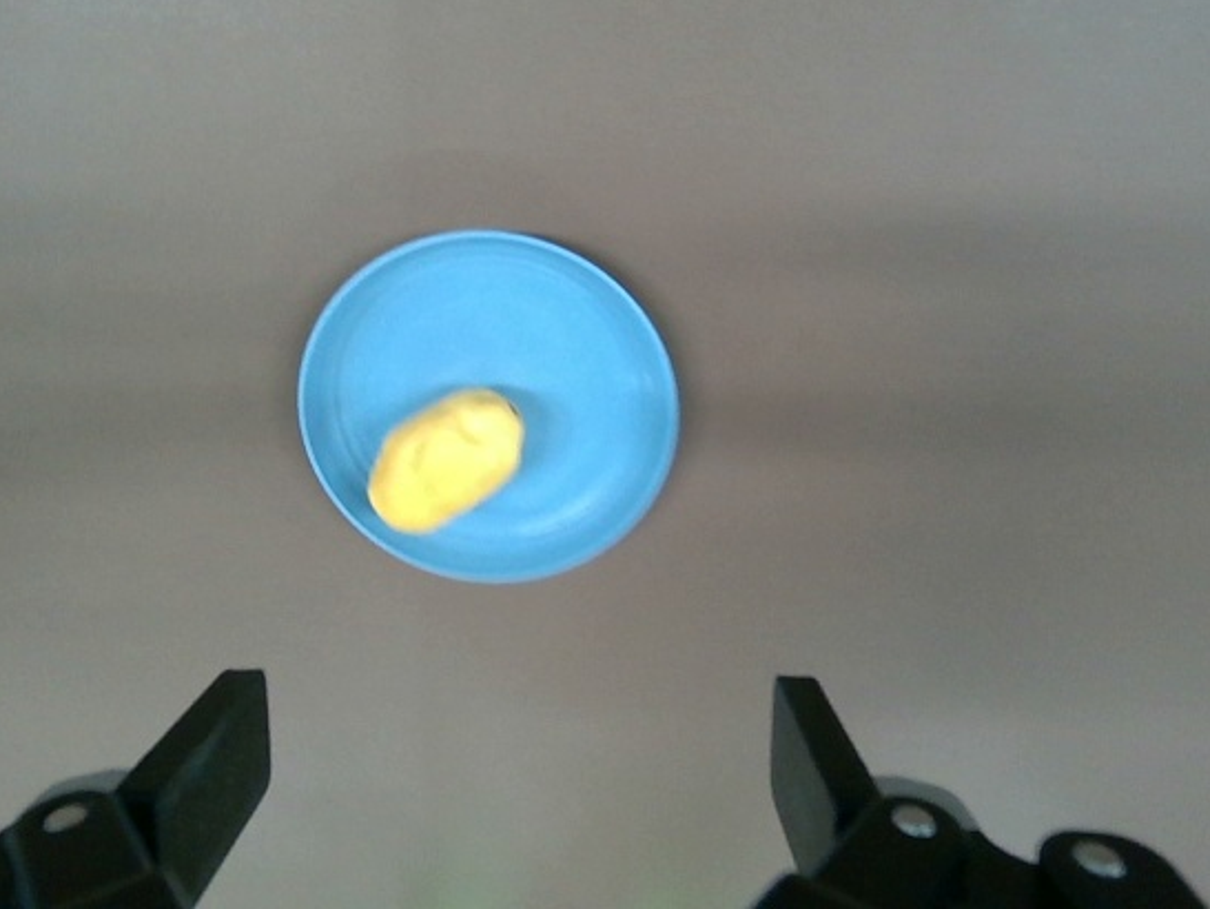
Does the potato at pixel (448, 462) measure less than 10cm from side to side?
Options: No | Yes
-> Yes
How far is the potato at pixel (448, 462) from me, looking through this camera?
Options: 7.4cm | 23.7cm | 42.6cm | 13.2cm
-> 42.6cm
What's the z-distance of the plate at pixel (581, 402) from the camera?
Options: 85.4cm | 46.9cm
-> 46.9cm
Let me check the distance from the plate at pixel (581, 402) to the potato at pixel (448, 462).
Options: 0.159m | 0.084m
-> 0.084m
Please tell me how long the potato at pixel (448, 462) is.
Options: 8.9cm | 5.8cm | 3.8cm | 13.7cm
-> 8.9cm
